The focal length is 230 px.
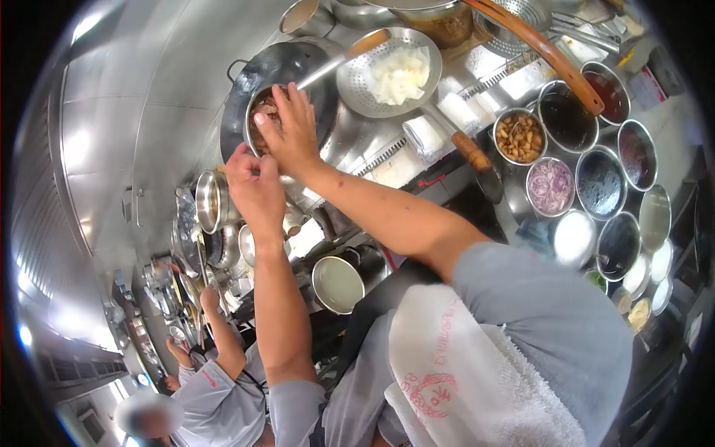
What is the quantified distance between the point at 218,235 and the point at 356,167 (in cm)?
75.5

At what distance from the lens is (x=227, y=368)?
55.4cm

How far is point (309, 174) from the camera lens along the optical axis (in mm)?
316

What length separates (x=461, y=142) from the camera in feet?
1.219

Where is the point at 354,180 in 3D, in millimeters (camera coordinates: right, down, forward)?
(-12, -67, 319)

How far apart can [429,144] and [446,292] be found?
1.114 ft

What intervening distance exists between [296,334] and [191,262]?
3.890 ft

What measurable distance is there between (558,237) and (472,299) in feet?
1.177

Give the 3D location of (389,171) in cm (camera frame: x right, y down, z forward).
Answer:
(6.6, -14.5, 57.0)

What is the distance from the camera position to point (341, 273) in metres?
0.941

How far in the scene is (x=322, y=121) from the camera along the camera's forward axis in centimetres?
57.4

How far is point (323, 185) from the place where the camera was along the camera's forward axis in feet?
1.046

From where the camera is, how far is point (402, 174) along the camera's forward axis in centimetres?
56.0

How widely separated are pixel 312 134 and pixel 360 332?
0.307 m

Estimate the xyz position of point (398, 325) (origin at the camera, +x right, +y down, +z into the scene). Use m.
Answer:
(0.035, 0.097, 0.213)

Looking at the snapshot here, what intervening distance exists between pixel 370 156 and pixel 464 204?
0.870 m

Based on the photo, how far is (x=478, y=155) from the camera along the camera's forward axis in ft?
1.145

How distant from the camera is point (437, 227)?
0.926 feet
